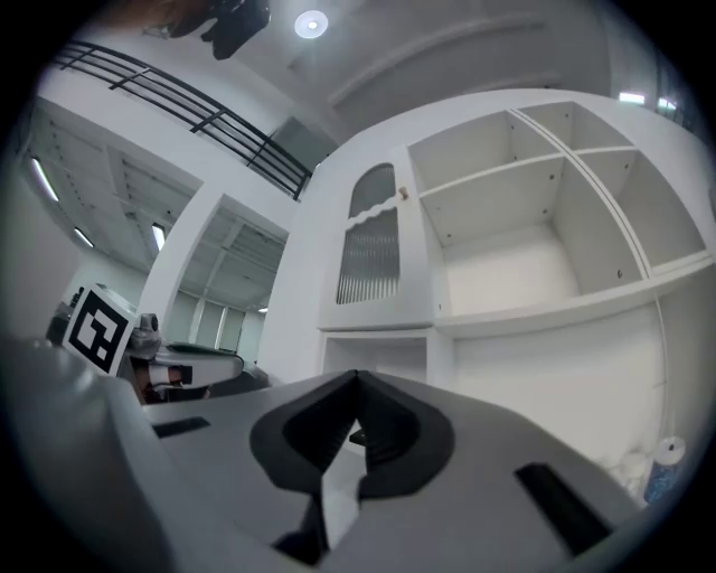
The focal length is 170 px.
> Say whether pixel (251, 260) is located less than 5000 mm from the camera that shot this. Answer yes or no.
yes
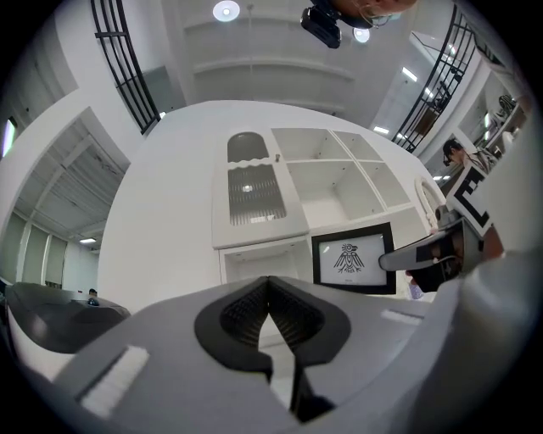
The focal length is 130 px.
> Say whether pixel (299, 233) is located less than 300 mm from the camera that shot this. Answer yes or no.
no
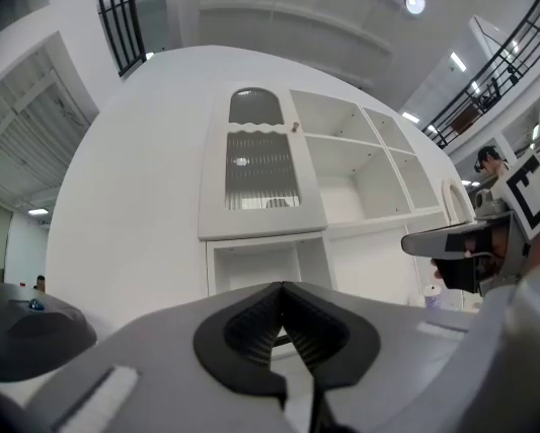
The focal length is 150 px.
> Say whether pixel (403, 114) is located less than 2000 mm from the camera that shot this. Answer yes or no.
no
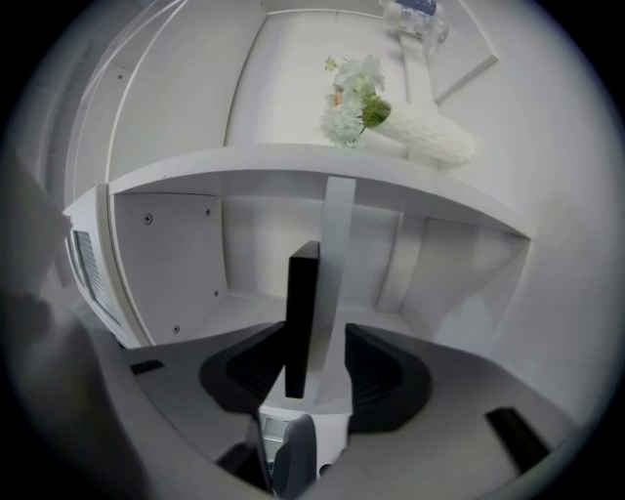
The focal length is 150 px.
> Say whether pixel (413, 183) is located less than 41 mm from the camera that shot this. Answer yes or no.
no
